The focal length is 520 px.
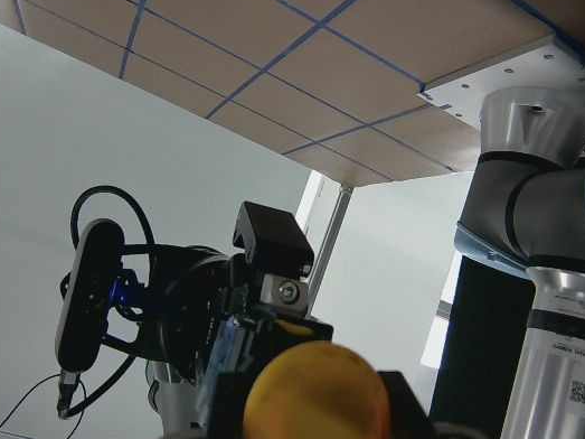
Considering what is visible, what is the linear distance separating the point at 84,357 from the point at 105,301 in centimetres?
3.5

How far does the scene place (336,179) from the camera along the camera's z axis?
60.78 inches

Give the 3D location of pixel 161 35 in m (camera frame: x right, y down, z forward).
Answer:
(-0.245, -0.345, 0.963)

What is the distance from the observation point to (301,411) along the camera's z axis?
133 mm

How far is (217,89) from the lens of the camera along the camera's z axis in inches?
45.01

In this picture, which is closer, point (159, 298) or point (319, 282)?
point (159, 298)

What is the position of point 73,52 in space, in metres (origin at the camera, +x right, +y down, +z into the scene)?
(-0.526, -0.402, 1.225)

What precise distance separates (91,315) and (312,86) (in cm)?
74.1

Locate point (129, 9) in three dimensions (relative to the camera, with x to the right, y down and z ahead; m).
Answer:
(-0.287, -0.369, 0.901)

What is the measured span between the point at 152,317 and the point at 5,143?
92.50 inches

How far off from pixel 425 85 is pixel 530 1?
25.7cm

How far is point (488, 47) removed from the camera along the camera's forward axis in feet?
2.185

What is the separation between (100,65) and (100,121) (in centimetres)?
120.0

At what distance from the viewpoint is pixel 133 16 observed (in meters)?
0.927

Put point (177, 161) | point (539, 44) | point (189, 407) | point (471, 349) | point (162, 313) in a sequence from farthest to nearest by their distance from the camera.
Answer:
point (177, 161), point (471, 349), point (539, 44), point (189, 407), point (162, 313)

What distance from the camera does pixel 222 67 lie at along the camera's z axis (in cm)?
101.5

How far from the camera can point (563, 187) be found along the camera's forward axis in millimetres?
592

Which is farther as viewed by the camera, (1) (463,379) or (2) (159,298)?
(1) (463,379)

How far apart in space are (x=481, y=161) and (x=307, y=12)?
321 millimetres

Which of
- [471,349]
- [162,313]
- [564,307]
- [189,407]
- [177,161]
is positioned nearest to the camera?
[162,313]

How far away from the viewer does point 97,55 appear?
46.94 inches

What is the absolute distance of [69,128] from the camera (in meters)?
2.354

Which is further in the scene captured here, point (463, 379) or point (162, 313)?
point (463, 379)
